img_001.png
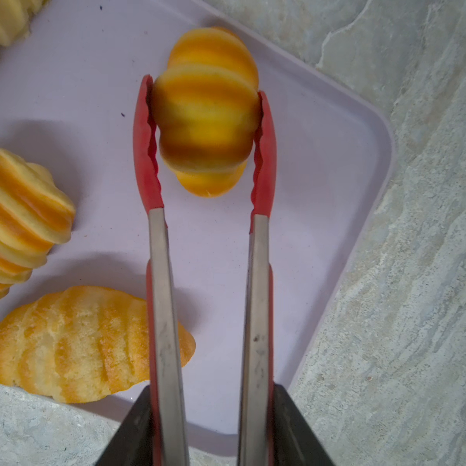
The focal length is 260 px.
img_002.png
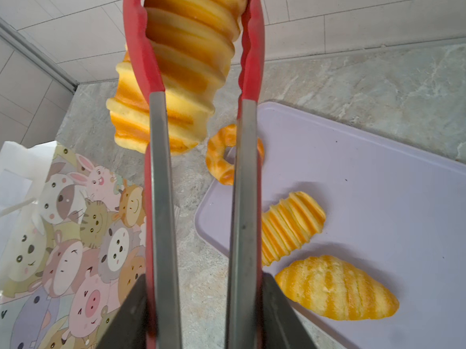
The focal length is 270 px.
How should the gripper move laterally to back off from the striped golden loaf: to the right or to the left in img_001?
right
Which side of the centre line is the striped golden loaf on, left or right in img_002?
right
